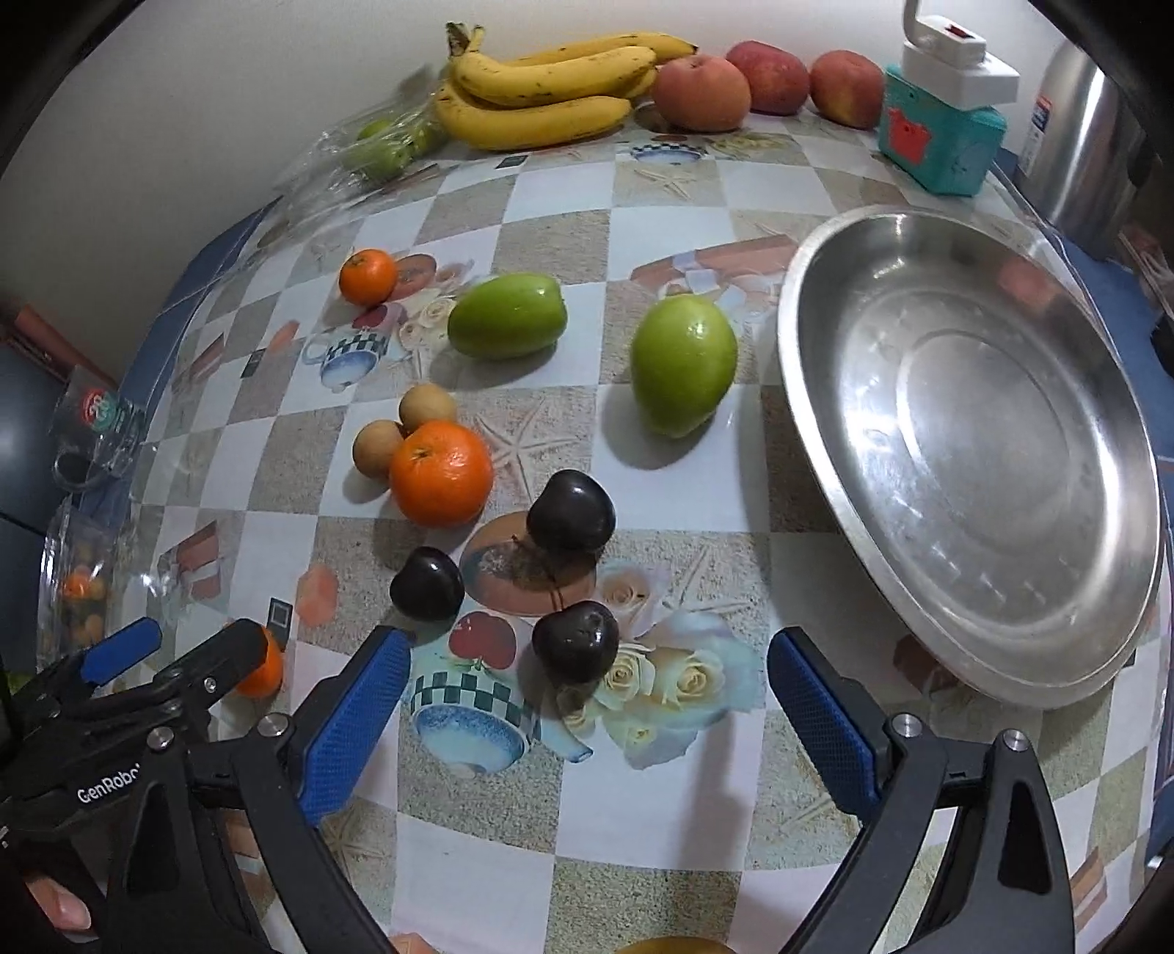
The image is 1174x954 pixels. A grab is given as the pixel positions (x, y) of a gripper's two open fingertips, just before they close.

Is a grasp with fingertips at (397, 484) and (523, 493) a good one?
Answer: Yes

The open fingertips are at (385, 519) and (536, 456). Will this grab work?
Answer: Yes

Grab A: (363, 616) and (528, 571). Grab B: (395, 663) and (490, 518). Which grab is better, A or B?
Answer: A

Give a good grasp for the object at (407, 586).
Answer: [[379, 579], [507, 616]]

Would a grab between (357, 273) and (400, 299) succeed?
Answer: Yes

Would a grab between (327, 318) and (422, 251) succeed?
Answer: Yes

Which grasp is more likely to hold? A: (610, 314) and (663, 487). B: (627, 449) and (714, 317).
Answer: B

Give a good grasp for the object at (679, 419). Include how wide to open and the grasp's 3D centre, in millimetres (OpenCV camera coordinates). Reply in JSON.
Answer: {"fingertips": [[617, 468], [734, 310]], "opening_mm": 89, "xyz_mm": [38, -48, 166]}

